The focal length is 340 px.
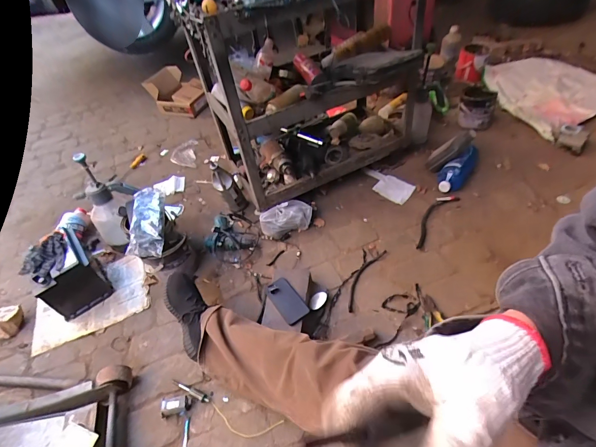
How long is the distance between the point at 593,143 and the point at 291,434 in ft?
5.511

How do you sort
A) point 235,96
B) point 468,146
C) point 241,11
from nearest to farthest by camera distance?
point 241,11, point 235,96, point 468,146

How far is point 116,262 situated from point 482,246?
4.129 ft

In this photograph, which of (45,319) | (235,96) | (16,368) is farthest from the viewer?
(45,319)

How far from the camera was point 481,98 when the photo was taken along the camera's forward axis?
5.230 feet

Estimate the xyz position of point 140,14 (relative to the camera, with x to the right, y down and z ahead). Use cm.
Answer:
(-70.3, -93.4, 153.0)

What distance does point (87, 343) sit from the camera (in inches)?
40.41

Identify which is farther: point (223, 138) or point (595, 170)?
point (595, 170)

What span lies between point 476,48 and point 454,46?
12.7 centimetres

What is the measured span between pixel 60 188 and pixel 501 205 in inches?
69.37

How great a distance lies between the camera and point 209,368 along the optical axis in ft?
2.902

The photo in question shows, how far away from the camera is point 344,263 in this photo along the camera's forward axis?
1.153m

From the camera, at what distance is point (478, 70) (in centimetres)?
191.7

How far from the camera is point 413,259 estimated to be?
1.124 m

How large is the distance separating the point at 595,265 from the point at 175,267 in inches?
39.81

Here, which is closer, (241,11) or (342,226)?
(241,11)

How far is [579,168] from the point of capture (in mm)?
1409

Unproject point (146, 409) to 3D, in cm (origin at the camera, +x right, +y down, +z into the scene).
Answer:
(-38.4, 47.2, 87.2)

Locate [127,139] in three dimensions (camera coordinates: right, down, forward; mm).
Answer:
(-826, -405, 1658)

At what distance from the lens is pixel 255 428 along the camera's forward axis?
834mm

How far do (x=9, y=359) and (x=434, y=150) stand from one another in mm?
1657

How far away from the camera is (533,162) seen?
146.3 centimetres
